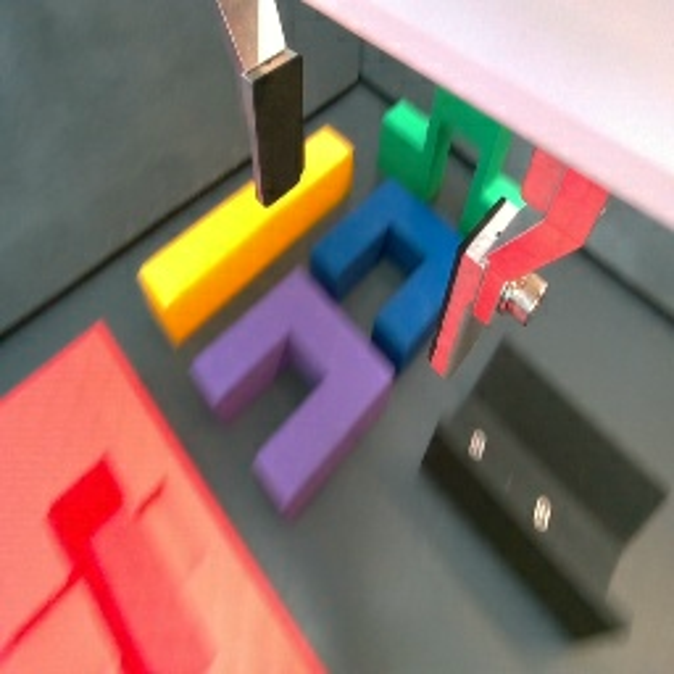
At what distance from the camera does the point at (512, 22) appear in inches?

~2.5 inches

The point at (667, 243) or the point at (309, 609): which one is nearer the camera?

the point at (309, 609)

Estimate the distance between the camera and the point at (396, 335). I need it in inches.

~11.7 inches

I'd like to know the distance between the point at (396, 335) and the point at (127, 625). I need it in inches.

~8.5 inches

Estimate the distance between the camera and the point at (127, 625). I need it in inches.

~9.1 inches

